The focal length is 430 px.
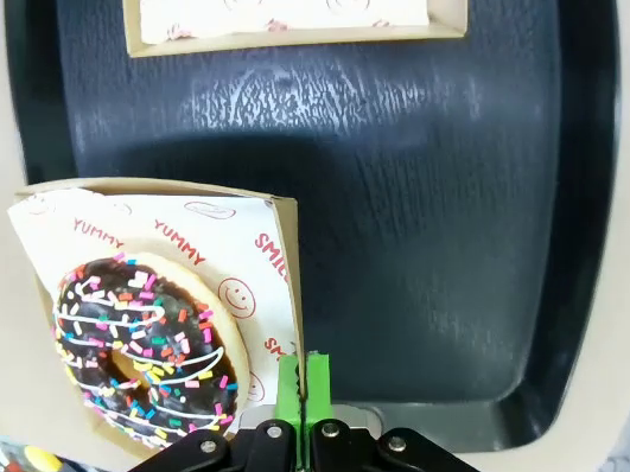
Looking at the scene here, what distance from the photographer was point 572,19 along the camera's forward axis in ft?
0.488

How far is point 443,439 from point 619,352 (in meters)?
0.122

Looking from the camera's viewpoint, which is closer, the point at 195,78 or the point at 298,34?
the point at 298,34

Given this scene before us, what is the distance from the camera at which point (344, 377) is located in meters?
0.235

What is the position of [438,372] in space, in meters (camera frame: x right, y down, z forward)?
(0.070, 0.076, 0.226)

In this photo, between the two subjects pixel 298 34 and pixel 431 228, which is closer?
pixel 298 34

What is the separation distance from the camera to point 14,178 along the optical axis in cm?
22.5

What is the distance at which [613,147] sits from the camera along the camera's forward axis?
149 mm

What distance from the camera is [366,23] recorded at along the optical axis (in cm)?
15.7

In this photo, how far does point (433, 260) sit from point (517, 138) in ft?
0.232

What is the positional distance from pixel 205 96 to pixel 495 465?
0.291 metres

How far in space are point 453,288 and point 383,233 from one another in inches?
1.82

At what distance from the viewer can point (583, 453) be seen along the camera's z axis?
0.786ft

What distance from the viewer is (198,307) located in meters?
0.133

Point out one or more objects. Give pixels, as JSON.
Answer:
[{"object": "box", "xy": [291, 265]}]

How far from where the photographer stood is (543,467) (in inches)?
9.75

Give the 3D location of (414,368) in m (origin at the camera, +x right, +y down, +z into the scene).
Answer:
(0.056, 0.073, 0.226)
